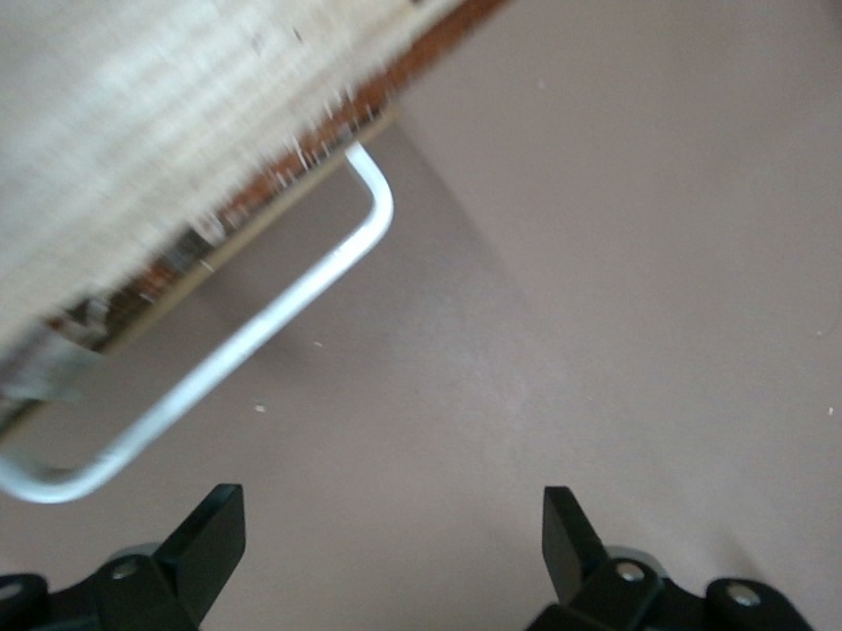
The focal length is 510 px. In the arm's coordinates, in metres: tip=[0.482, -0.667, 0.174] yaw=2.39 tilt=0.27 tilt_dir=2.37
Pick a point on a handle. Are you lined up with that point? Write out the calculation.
Handle: pixel (59, 483)
Spot straight below the gripper: (335, 391)
Error right in the picture ≈ -0.119 m
Error up in the picture ≈ -0.002 m
Picture right, in the arm's axes = (cos(yaw), sin(yaw)) = (cos(2.39), sin(2.39)) = (-0.731, 0.683)
Picture up, in the arm's axes = (-sin(yaw), cos(yaw)) = (-0.683, -0.731)
Move = error right × picture right + error up × picture up = -0.119 × (-0.731, 0.683) + (-0.002) × (-0.683, -0.731) = (0.088, -0.080) m
New position = tip + move = (0.482, -0.667) + (0.088, -0.080) = (0.570, -0.747) m
Distance to move = √(0.088² + (-0.080)²) = 0.119 m
Lined up (within 0.02 m)? 0.119 ≥ 0.02, so no
